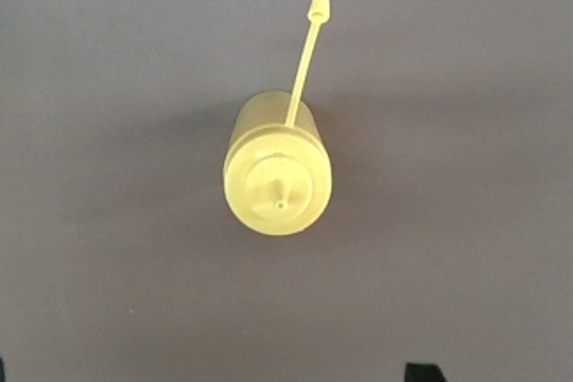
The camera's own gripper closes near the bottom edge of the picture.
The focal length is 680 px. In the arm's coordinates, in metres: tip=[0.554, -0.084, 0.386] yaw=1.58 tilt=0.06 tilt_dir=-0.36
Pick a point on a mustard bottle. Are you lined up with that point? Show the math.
Mustard bottle: pixel (277, 174)
Where the gripper would land: (241, 169)
Offset right in the picture ≈ 0.021 m
Offset up in the picture ≈ -0.001 m
Picture right, in the arm's axes = (cos(yaw), sin(yaw)) = (cos(1.58), sin(1.58)) = (-0.009, 1.000)
Picture up, in the arm's axes = (-sin(yaw), cos(yaw)) = (-1.000, -0.009)
Move = offset right × picture right + offset up × picture up = 0.021 × (-0.009, 1.000) + (-0.001) × (-1.000, -0.009) = (0.001, 0.021) m
Goal = tip + move = (0.554, -0.084) + (0.001, 0.021) = (0.555, -0.063) m
Length of the move = √(0.001² + 0.021²) = 0.021 m
Lined up (within 0.02 m)? 0.021 ≥ 0.02, so no
